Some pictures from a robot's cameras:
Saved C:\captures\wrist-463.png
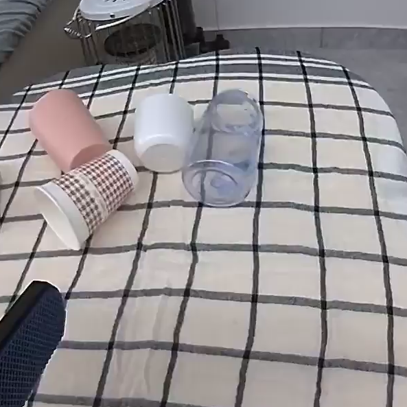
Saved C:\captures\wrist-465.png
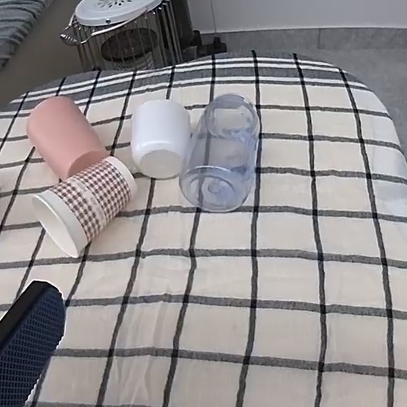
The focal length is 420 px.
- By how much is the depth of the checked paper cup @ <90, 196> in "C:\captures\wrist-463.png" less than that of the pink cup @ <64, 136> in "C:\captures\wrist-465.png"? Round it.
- 6 centimeters
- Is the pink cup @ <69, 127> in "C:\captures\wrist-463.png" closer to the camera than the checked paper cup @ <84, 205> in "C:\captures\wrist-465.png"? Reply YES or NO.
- NO
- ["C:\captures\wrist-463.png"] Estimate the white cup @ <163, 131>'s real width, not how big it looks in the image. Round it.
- 6 centimeters
